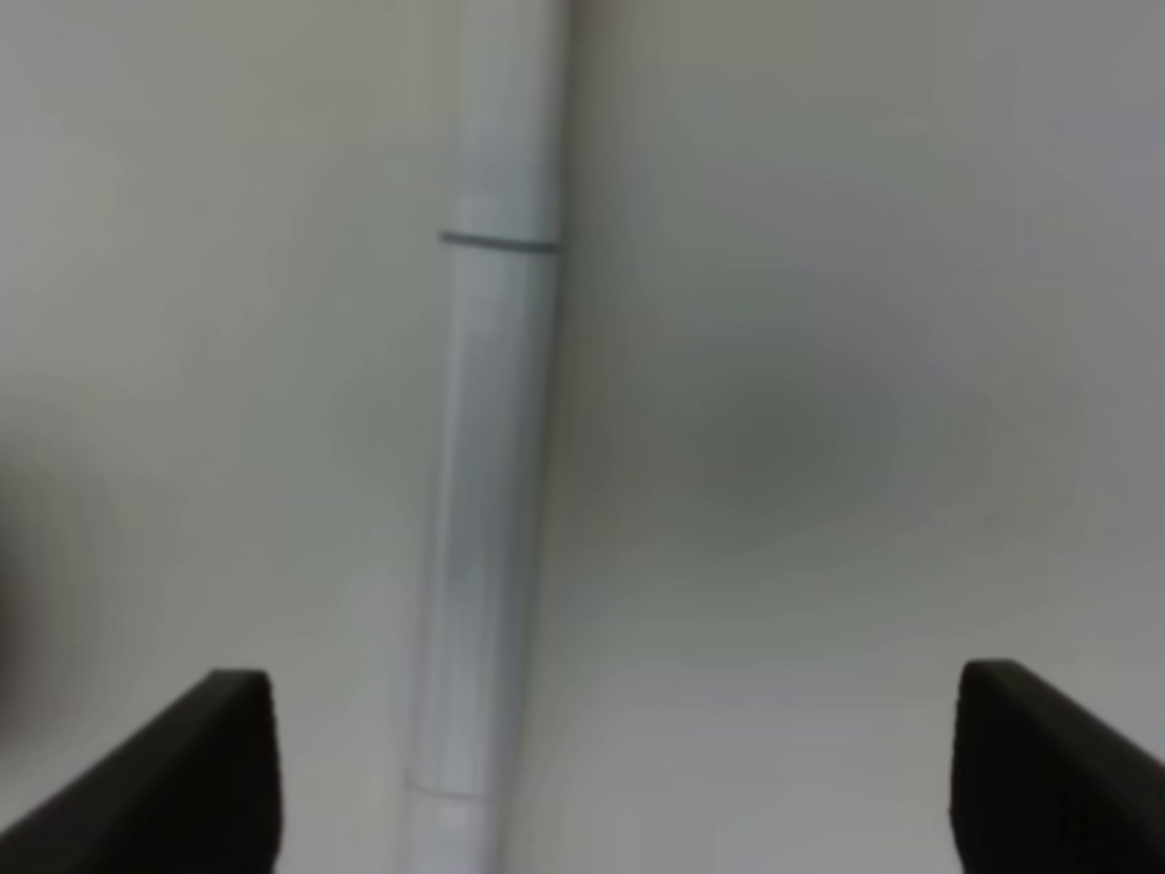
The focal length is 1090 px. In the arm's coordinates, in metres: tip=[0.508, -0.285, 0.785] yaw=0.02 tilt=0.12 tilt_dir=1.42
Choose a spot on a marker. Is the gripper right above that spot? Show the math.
Marker: pixel (483, 510)
Spot straight below the gripper: (600, 551)
Gap right in the picture ≈ -0.017 m
Gap up in the picture ≈ 0.010 m
Picture right, in the arm's axes = (cos(yaw), sin(yaw)) = (cos(0.02), sin(0.02)) = (1.000, 0.020)
Picture up, in the arm's axes = (-sin(yaw), cos(yaw)) = (-0.020, 1.000)
Move = gap right * picture right + gap up * picture up = -0.017 * (1.000, 0.020) + 0.010 * (-0.020, 1.000) = (-0.017, 0.010) m
Goal = tip + move = (0.508, -0.285) + (-0.017, 0.010) = (0.491, -0.275) m
Length of the move = sqrt((-0.017)^2 + 0.010^2) = 0.01972 m
Lined up (within 0.02 m)? 0.01972 < 0.02, so yes
